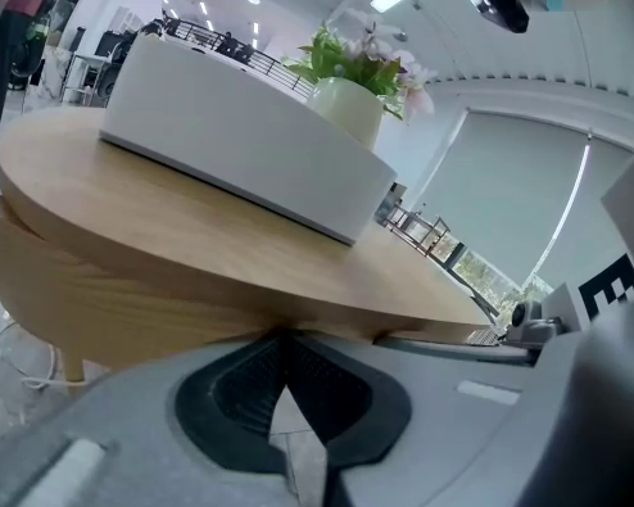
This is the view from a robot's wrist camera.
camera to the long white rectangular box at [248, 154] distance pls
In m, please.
0.119 metres
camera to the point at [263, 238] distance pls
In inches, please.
4.2 inches
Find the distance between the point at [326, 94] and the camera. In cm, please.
18.0 centimetres
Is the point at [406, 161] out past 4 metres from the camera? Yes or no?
no
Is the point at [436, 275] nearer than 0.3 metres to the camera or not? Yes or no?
no
